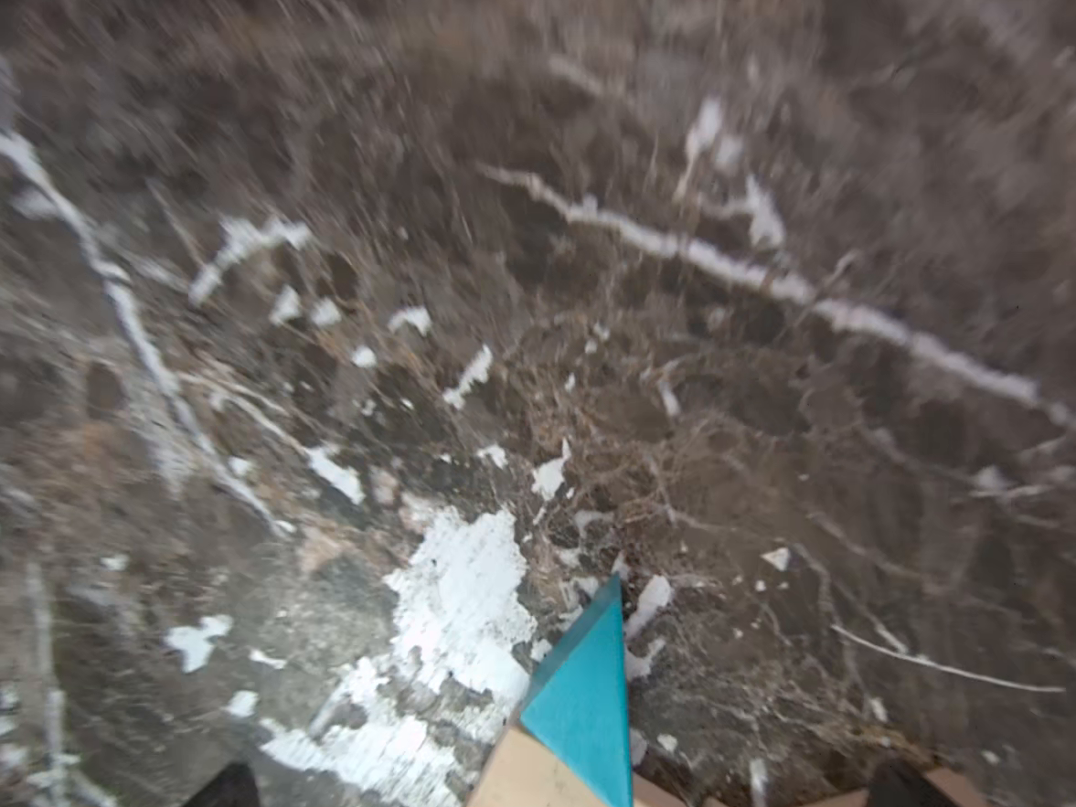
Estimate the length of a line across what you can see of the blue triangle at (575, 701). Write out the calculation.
Actual span: about 2.8 cm
Endpoints: (522, 705), (626, 699)
Apparent span = sqrt((626 - 522)^2 + (705 - 699)^2) = 104 px
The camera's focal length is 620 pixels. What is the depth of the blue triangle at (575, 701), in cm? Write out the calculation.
Depth = focal length * actual span / apparent span = 620 * 2.8 / 104 = 16.7 cm
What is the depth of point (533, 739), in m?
0.177
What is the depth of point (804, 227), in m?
0.180
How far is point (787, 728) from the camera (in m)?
0.185
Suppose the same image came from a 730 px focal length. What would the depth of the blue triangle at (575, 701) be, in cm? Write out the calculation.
Depth = focal length * actual span / apparent span = 730 * 2.8 / 104 = 19.7 cm
